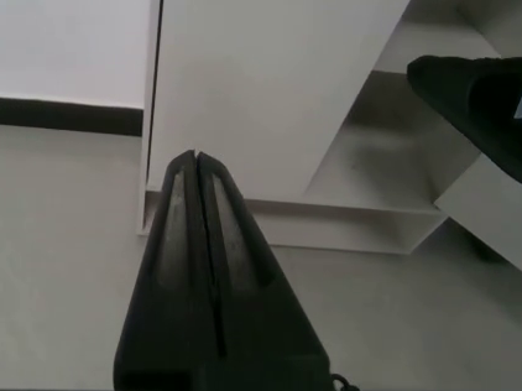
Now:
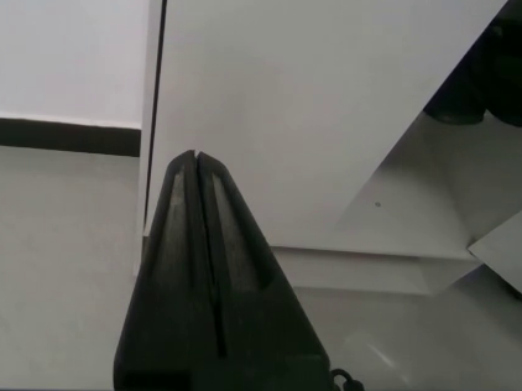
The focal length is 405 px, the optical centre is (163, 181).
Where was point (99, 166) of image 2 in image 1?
[105, 144]
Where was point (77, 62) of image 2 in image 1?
[87, 46]
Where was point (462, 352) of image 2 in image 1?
[432, 303]
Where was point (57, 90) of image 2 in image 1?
[69, 73]
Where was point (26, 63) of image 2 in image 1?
[42, 47]
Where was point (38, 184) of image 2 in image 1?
[50, 159]
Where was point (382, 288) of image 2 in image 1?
[362, 250]
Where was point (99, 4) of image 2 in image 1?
out of view
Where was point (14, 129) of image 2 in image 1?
[28, 109]
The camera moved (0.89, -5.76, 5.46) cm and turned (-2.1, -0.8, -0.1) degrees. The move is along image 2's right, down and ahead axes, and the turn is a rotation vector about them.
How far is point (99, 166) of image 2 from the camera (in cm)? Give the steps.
In image 1: (105, 144)
Lens distortion: small
Corrected for the turn = (105, 144) rotated by (2.1, 0.8, 0.1) degrees = (111, 129)
Disparity in y = 129 − 166 = -37 px
Pixels from centre = 129 − 181 = -52 px
Depth = (focal length × move down − pixels from centre × move ahead) ÷ disparity = (405 × (-5.76) − (-52) × 5.46) ÷ (-37) = (-2332.8 − (-283.92)) ÷ (-37) = -2048.88 ÷ (-37) = 55.4 cm
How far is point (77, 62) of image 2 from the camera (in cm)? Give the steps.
In image 1: (87, 46)
Lens distortion: small
Corrected for the turn = (87, 46) rotated by (2.1, 0.8, 0.1) degrees = (92, 30)
Disparity in y = 30 − 62 = -32 px
Pixels from centre = 30 − 181 = -151 px
Depth = (focal length × move down − pixels from centre × move ahead) ÷ disparity = (405 × (-5.76) − (-151) × 5.46) ÷ (-32) = (-2332.8 − (-824.46)) ÷ (-32) = -1508.34 ÷ (-32) = 47.1 cm
